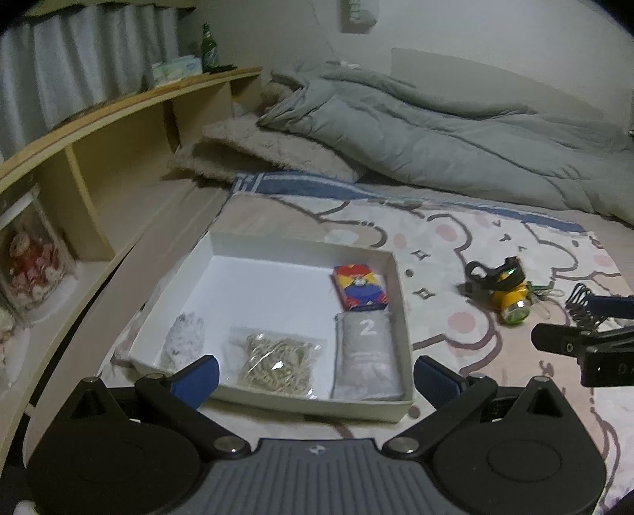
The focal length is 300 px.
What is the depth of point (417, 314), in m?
0.43
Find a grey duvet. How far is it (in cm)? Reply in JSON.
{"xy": [507, 152], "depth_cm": 69.4}
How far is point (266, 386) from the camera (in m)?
0.31
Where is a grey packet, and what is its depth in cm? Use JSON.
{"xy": [366, 370], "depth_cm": 33.3}
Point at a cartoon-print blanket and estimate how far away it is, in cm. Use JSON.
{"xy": [432, 240], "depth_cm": 55.2}
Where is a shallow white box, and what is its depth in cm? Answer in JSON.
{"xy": [274, 285], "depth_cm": 46.4}
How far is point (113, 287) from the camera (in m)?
0.47
